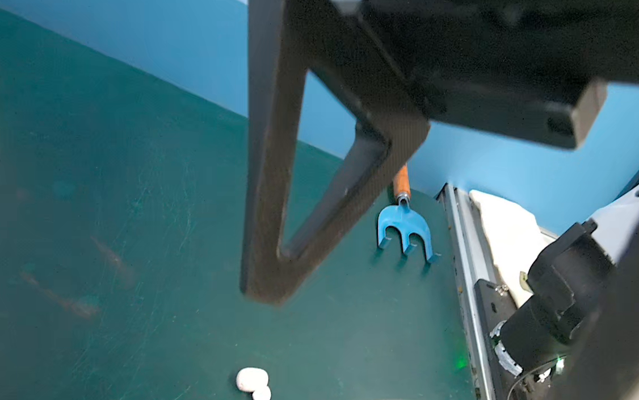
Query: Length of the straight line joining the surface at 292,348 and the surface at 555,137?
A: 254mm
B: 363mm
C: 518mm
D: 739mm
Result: A
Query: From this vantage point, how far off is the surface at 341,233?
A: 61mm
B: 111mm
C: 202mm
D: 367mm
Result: B
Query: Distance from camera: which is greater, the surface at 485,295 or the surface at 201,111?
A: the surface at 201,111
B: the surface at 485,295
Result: A
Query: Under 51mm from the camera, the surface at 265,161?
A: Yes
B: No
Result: B
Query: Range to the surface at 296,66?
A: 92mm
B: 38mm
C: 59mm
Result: A
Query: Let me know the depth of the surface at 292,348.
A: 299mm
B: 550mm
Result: A
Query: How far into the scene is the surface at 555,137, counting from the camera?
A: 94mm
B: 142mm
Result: A
